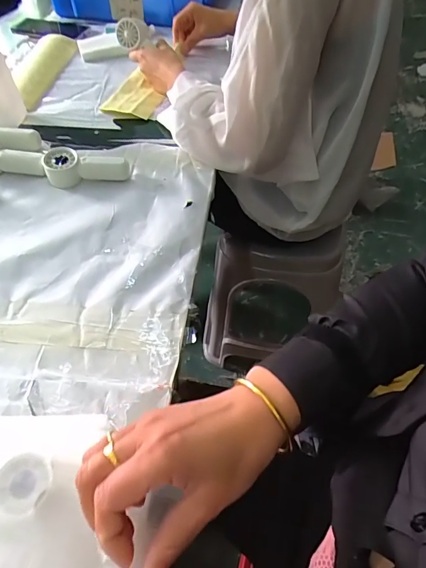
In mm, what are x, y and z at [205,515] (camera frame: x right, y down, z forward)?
(-5, 144, 250)

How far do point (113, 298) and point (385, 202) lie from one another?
54.34 inches

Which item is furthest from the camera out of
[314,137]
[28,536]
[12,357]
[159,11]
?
[159,11]

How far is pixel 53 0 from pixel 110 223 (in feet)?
2.336

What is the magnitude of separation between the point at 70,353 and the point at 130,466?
0.183m

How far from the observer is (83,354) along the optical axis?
395mm

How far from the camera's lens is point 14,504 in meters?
0.281

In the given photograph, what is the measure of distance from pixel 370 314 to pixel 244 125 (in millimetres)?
331

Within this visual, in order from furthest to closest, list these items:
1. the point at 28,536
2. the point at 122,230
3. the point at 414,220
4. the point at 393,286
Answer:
the point at 414,220 > the point at 122,230 > the point at 393,286 > the point at 28,536

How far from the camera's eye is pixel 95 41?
0.796 meters

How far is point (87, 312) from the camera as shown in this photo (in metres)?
0.423

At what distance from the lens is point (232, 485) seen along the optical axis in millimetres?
257

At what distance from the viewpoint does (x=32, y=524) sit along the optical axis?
27.3cm

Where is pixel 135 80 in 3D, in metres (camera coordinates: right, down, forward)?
(-0.142, -0.372, 0.734)

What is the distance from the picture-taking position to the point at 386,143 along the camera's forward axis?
4.608 feet

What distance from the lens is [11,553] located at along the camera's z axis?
0.264 m

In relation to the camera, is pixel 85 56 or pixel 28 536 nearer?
pixel 28 536

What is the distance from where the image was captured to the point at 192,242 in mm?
483

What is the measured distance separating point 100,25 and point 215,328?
0.758 m

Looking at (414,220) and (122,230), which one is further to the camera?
(414,220)

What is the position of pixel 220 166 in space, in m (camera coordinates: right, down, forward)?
(0.010, -0.168, 0.571)

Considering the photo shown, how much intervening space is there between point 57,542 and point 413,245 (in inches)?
56.15

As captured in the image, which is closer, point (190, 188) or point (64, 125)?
point (190, 188)
